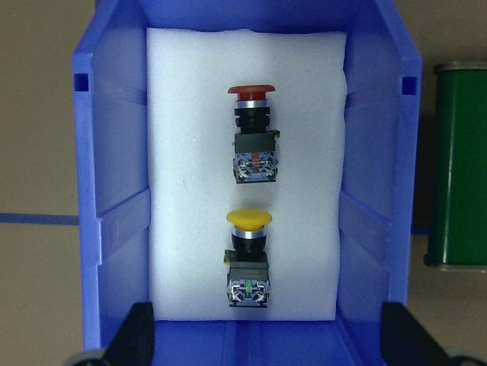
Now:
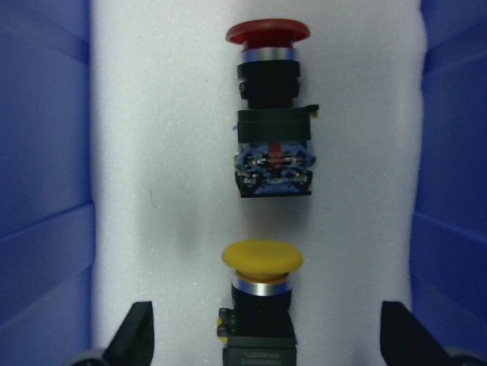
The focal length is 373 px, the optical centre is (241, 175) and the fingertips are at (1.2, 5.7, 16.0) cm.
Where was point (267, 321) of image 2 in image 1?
[252, 253]
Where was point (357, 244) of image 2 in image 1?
[306, 211]
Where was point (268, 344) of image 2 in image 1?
[253, 266]
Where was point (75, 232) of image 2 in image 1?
[141, 206]
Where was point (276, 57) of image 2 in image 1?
[256, 106]
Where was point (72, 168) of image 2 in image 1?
[139, 168]
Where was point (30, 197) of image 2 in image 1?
[122, 187]
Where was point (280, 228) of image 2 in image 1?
[260, 201]
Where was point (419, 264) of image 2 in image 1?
[343, 223]
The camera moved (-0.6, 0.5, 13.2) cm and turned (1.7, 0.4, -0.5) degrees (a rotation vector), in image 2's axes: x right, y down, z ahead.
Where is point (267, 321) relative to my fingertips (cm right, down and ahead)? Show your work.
Match in image 1: (252, 253)
Lens distortion: small
With the camera's turn undone = (252, 253) rotated by (-1.7, -0.4, 0.5) degrees = (249, 265)
Parallax in y = 265 - 321 = -56 px
Pixels from centre = 265 - 175 = 90 px
Depth = (focal length * move down - pixels from centre * move ahead) / parallax = (373 * 0.5 - 90 * 13.2) / (-56) = (186.5 - 1188) / (-56) = -1001.5 / (-56) = 17.9 cm
Right of the camera = (x - centre x) * depth / focal length = (267 - 241) * 17.9 / 373 = 1.2 cm
Down from the camera = (y - centre y) * depth / focal length = (321 - 175) * 17.9 / 373 = 7.0 cm
Offset = (right, down, depth) - fingertips = (1.2, 7.0, 17.9) - (1.2, 5.7, 16.0) = (0.0, 1.3, 1.9) cm
Between the fingers? no
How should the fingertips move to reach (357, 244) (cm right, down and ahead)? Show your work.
Match in image 1: (306, 211)
Lens distortion: small
With the camera's turn undone = (306, 211) rotated by (-1.7, -0.4, 0.5) degrees = (303, 223)
Parallax in x = 303 - 357 = -54 px
Pixels from centre = 303 - 241 = 62 px
Depth = (focal length * move right - pixels from centre * move ahead) / parallax = (373 * (-0.6) - 62 * 13.2) / (-54) = (-223.8 - 818.4) / (-54) = -1042.2 / (-54) = 19.3 cm
Right of the camera = (x - centre x) * depth / focal length = (357 - 241) * 19.3 / 373 = 6.0 cm
Down from the camera = (y - centre y) * depth / focal length = (244 - 175) * 19.3 / 373 = 3.6 cm
Offset = (right, down, depth) - fingertips = (6.0, 3.6, 19.3) - (1.2, 5.7, 16.0) = (4.8, -2.1, 3.3) cm
Between the fingers? no
